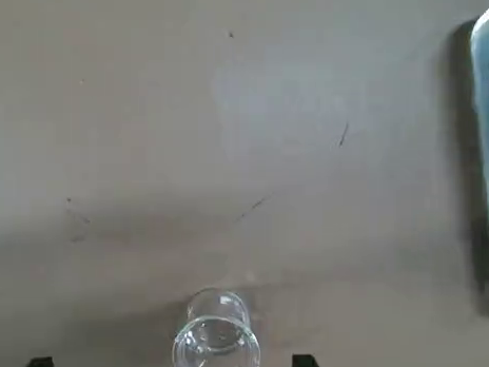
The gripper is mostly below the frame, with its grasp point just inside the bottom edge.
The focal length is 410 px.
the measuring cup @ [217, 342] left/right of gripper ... right
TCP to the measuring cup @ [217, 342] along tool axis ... 5.2 inches
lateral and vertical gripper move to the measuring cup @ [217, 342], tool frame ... right by 0.8 inches, down by 2.0 inches
